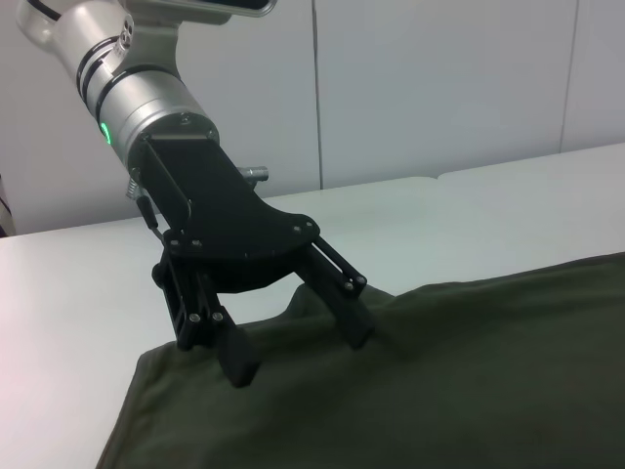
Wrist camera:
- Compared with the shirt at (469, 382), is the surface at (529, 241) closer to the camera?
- no
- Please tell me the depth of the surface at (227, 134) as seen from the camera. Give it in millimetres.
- That's 786 millimetres.
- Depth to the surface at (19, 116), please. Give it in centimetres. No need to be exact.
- Roughly 71 centimetres from the viewpoint.
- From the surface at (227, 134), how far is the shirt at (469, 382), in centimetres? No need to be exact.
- About 50 centimetres, straight-line.
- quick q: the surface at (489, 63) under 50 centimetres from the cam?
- no
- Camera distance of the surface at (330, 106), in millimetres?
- I'd estimate 809 millimetres.
